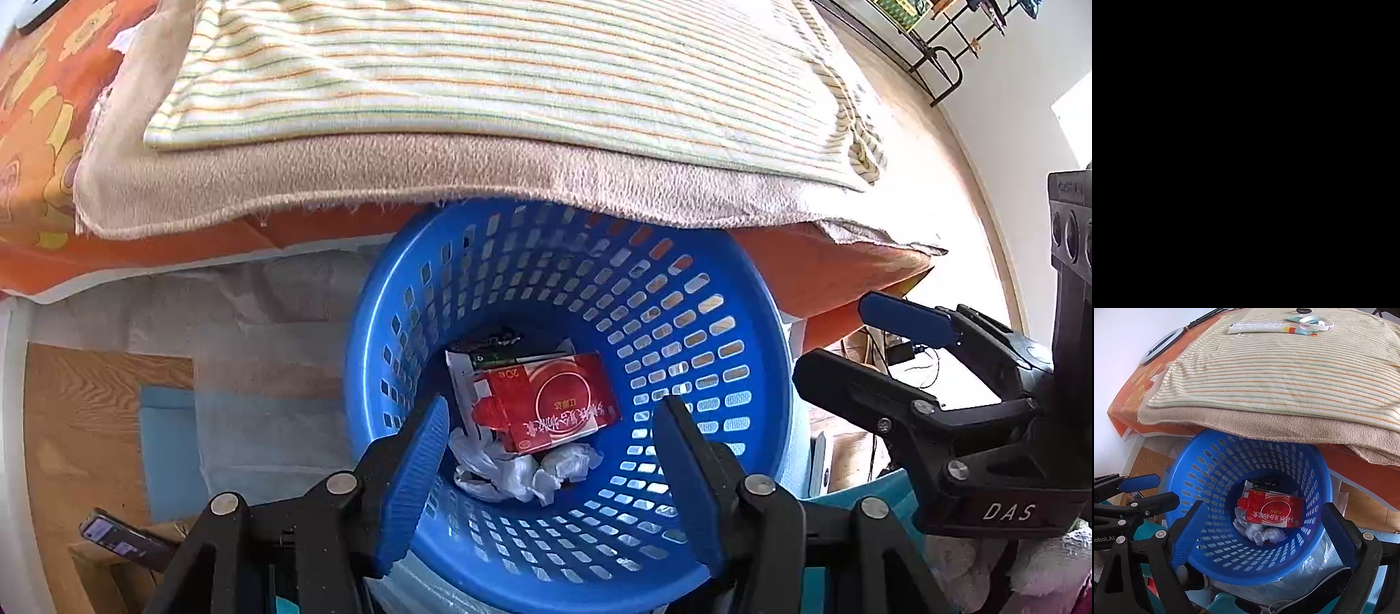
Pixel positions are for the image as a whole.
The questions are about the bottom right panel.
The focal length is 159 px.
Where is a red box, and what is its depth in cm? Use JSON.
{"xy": [1275, 512], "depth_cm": 34.7}
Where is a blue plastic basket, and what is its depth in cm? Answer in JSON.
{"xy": [1209, 465], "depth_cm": 30.5}
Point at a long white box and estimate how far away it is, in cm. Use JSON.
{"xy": [1256, 327], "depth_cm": 24.5}
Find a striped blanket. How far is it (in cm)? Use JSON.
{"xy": [1300, 377], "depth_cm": 17.5}
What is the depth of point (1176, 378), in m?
0.243
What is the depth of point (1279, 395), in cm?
17.0
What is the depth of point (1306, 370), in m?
0.178
